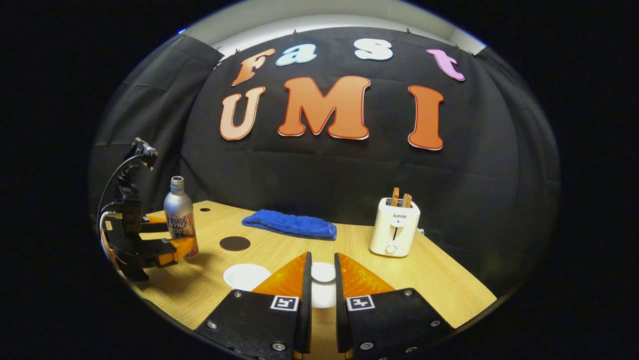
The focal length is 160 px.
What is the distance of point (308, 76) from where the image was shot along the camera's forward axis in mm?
562

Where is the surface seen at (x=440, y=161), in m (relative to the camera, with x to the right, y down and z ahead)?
(0.444, -0.096, 0.466)

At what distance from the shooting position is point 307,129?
59.3cm

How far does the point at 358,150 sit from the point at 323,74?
424 mm

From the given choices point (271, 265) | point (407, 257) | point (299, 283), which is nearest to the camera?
point (299, 283)

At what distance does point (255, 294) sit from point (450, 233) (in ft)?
2.463

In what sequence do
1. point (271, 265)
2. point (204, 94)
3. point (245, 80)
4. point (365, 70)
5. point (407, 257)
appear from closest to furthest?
point (271, 265) → point (407, 257) → point (365, 70) → point (245, 80) → point (204, 94)

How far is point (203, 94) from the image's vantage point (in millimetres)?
726

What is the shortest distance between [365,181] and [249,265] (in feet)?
1.594

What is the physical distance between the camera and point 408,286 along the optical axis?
23.5 centimetres

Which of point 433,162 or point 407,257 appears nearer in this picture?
point 407,257

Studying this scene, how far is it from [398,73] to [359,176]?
53.3 cm

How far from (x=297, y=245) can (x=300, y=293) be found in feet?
1.303

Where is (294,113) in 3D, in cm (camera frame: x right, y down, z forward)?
(-11.0, -32.8, 59.3)

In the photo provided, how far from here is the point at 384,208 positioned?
1.278 feet

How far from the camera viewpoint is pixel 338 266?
12.0cm

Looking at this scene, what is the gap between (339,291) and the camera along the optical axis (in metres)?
0.084

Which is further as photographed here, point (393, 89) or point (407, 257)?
point (393, 89)

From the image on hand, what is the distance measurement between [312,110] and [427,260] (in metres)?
0.706

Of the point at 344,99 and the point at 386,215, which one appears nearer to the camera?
the point at 386,215

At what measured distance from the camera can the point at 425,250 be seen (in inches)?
14.98

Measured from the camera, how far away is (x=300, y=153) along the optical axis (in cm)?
61.8

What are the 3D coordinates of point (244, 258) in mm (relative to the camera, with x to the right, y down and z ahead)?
(-196, 214, 333)
